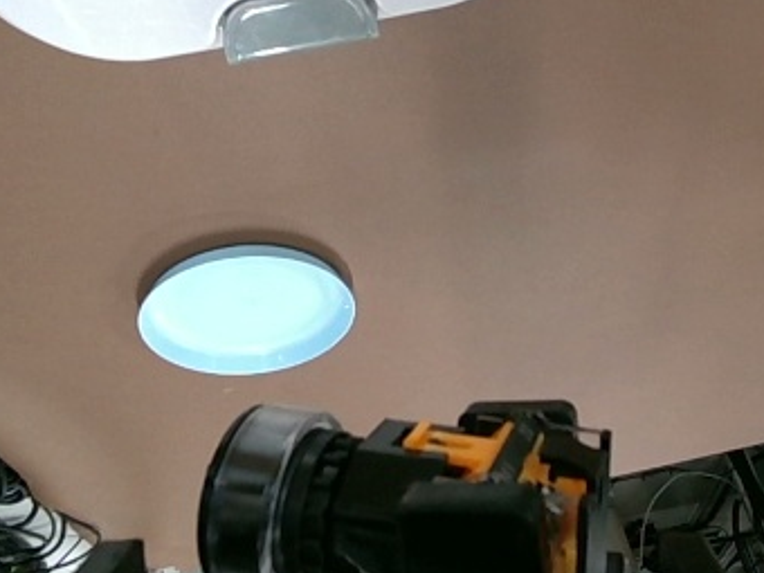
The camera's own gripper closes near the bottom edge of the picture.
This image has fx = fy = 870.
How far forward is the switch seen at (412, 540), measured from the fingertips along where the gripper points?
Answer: 52 millimeters
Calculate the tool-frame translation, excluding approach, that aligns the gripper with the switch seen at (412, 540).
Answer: left: 1 millimeter and down: 22 millimeters
